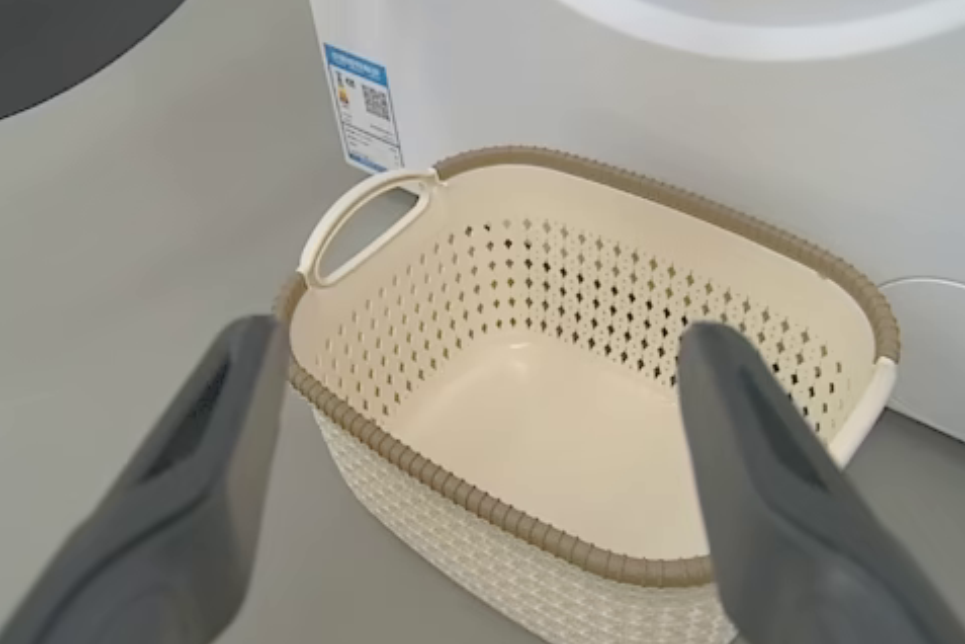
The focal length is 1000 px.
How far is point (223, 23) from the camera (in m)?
1.05
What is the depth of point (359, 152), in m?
0.78
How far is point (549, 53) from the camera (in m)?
0.58
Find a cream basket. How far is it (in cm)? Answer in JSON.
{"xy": [482, 341], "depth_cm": 63.7}
